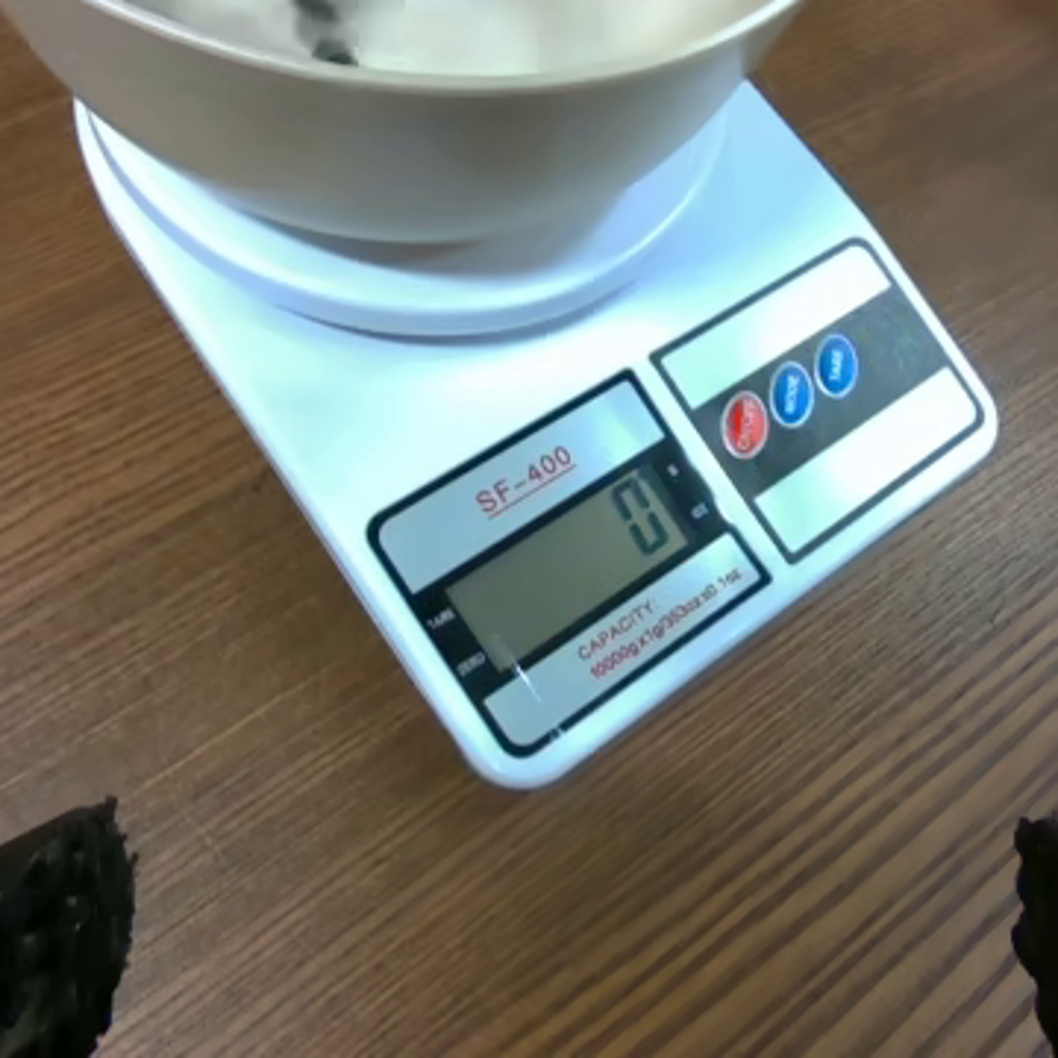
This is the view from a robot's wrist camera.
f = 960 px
Left/right direction to push the scale seen at 603,421 to the bowl seen at 380,157: left.
From the scale seen at 603,421, the spot where the display seen at 609,542 is lies, in the camera's frame, 0.001 metres to the right, 0.026 metres down and 0.005 metres back.
The depth of the scale seen at 603,421 relative to the bowl seen at 380,157, from the camera's perspective: farther.
In image terms, the vertical direction the bowl seen at 380,157 must move to reach the display is down.
